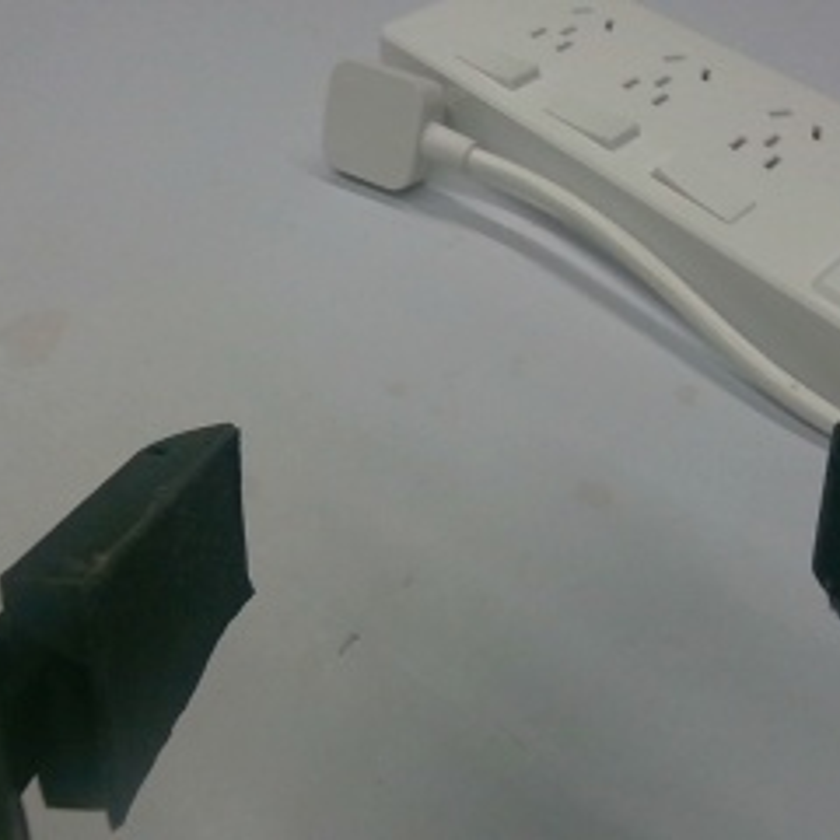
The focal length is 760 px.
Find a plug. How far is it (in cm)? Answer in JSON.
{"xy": [383, 96], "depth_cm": 23.8}
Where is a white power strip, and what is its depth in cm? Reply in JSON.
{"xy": [785, 215], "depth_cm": 21.3}
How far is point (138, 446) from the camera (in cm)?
19.8
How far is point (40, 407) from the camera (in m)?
0.206
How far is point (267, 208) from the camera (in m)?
0.254
